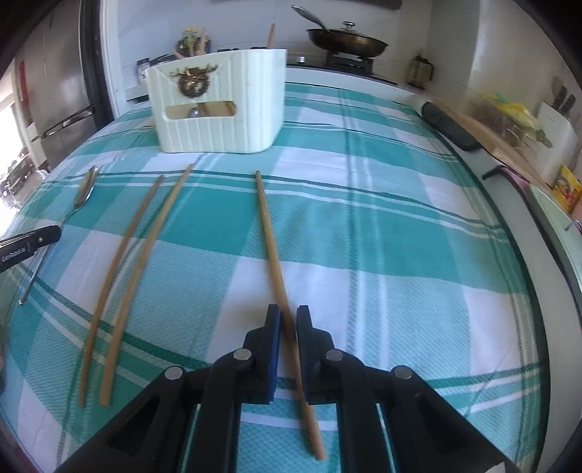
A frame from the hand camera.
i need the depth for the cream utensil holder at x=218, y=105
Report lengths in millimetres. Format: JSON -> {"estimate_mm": 196}
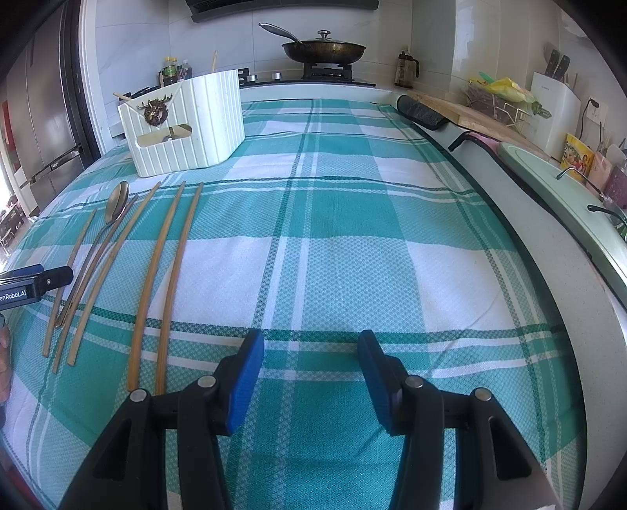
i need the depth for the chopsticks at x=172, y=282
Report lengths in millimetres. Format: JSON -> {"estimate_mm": 150}
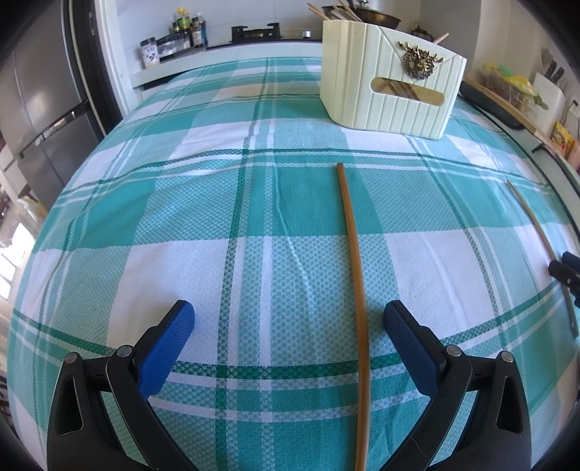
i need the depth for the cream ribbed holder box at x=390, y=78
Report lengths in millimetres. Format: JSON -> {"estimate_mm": 165}
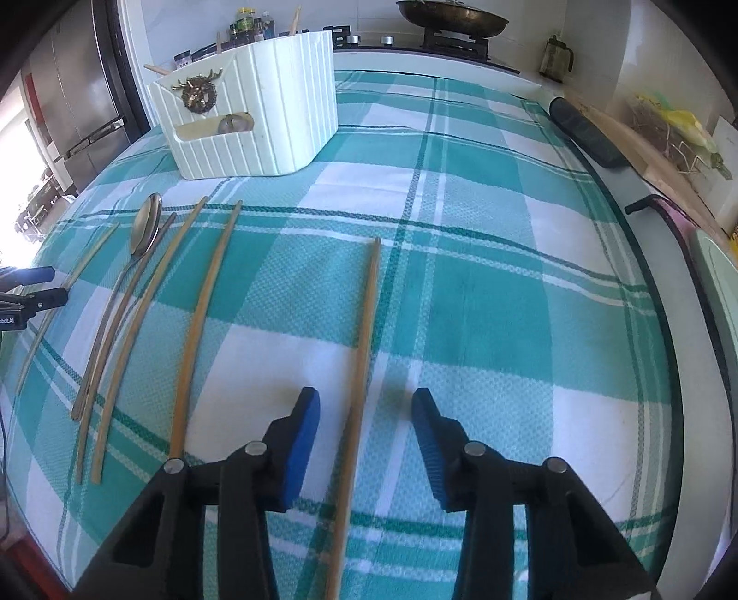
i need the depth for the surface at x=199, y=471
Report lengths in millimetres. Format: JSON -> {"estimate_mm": 66}
